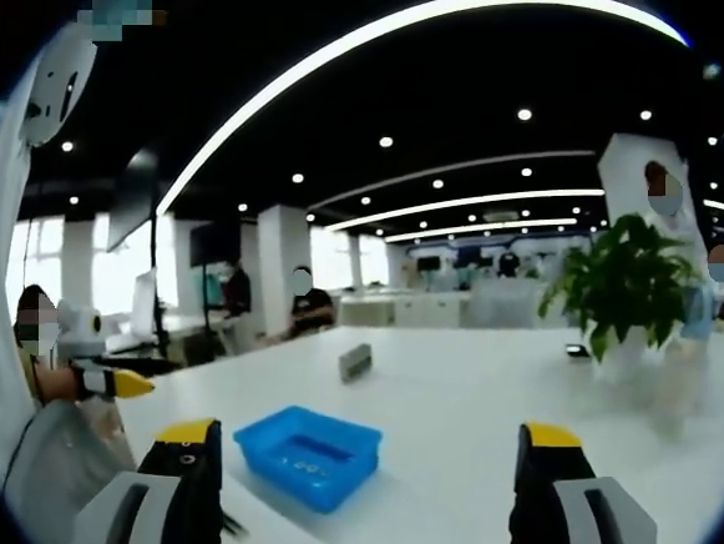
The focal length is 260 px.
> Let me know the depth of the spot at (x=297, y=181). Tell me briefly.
Roughly 3.84 m.
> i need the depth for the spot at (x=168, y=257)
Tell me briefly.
Looks like 3.34 m.
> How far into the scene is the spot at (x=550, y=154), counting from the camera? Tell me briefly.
It's about 2.58 m away.
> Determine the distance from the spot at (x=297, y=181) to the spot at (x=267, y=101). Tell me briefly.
About 2.27 m apart.
